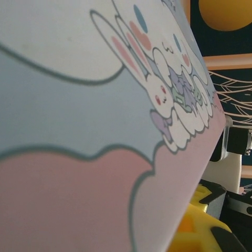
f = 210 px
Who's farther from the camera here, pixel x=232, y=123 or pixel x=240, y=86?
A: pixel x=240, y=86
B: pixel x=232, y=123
A
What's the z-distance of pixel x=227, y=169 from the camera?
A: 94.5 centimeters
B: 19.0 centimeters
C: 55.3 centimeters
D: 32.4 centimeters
B
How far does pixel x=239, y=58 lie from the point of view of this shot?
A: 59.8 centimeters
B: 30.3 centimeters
A
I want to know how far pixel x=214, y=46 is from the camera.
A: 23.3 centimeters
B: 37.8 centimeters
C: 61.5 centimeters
C
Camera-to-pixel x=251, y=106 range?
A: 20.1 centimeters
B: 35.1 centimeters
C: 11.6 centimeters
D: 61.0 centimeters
D
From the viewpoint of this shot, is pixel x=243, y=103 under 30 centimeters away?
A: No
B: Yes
A
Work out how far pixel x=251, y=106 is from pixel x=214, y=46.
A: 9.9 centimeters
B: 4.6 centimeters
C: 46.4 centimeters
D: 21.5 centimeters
D
